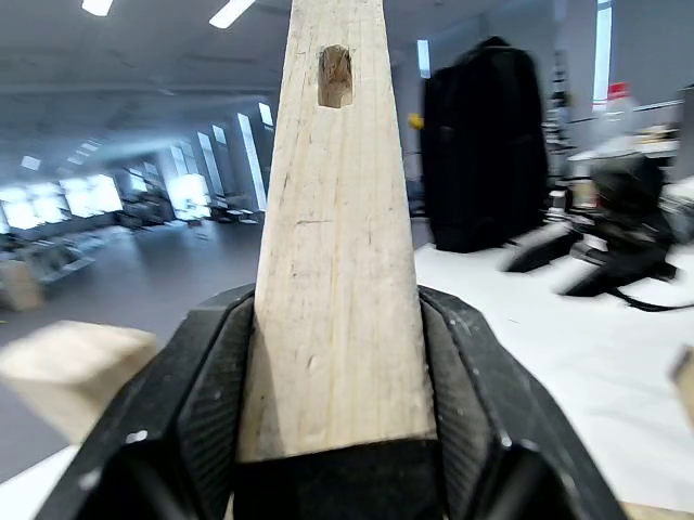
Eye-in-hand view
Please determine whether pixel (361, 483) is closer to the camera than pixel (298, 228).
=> yes
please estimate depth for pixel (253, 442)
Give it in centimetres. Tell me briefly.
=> Roughly 6.6 cm from the viewpoint.
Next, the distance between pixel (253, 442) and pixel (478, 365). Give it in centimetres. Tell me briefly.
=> Around 4.7 cm.
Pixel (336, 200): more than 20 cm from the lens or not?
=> no
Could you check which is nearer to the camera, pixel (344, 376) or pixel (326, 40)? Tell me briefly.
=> Pixel (344, 376), it seems.
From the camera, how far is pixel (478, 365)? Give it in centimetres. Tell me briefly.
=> 6.2 cm.
